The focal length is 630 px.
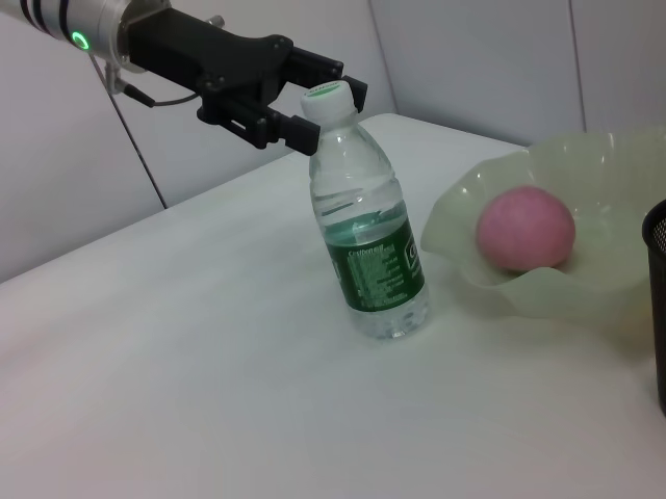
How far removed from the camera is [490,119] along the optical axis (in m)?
0.702

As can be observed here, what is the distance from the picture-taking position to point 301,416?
0.406m

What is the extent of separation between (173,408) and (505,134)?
0.448 metres

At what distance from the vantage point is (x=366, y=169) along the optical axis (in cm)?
38.6

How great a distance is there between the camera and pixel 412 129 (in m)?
0.806

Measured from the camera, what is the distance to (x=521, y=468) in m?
0.323

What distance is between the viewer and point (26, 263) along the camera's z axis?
2.595 ft

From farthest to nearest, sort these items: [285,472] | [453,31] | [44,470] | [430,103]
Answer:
1. [430,103]
2. [453,31]
3. [44,470]
4. [285,472]

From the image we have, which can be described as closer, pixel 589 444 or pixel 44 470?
pixel 589 444

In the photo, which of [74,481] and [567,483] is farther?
[74,481]

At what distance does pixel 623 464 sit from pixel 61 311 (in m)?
0.542

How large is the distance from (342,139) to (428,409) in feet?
0.557

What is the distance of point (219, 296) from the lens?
57.6 cm

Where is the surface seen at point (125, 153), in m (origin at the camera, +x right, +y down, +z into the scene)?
(-0.269, -0.122, 0.795)

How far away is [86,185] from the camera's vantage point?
789mm

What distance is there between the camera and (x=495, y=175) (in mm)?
503

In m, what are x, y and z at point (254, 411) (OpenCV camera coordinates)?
(-0.057, 0.108, 0.424)

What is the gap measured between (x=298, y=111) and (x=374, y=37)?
0.477ft

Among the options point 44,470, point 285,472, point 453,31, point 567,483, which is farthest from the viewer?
point 453,31

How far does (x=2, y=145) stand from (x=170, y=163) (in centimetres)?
19.0

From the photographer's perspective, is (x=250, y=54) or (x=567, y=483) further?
(x=250, y=54)

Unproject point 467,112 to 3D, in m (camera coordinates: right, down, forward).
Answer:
(0.150, -0.162, 0.740)

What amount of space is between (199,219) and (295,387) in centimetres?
37.4
